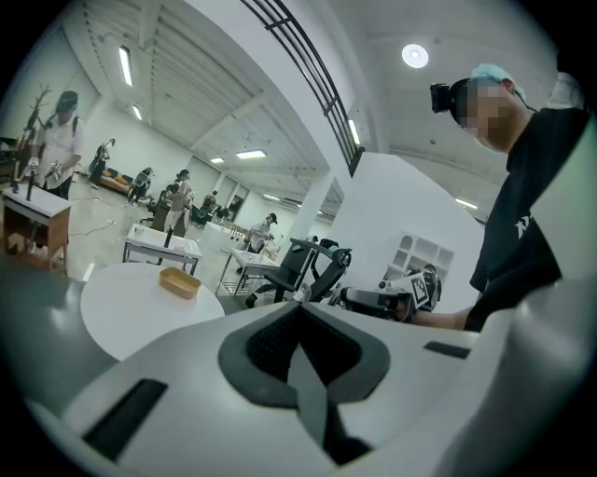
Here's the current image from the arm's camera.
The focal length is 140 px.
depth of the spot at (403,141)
About 375.2 cm.
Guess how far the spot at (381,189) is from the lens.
About 251.8 cm.
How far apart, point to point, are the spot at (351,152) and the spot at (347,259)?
About 289.4 cm.
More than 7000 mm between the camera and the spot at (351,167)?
No.
